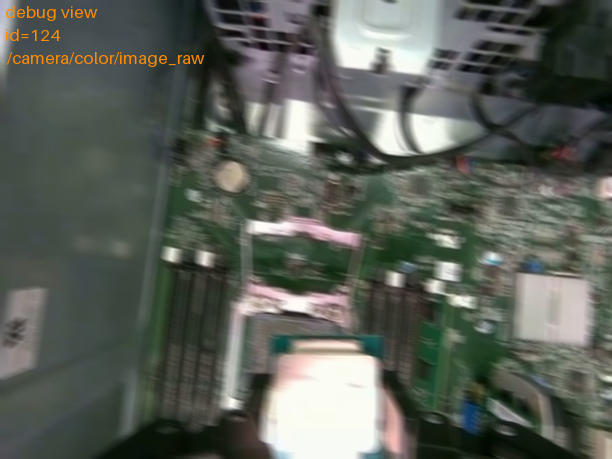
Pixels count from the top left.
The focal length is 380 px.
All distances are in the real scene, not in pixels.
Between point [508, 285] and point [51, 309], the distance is 25.0 cm.
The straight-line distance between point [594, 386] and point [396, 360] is 12.7 cm.
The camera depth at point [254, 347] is 23.7 cm.
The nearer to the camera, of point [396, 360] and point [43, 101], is point [43, 101].
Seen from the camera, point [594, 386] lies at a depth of 23.7 cm.
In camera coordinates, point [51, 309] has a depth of 14.9 cm.
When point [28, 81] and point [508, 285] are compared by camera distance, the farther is point [508, 285].
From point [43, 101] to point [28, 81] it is 1.0 cm.
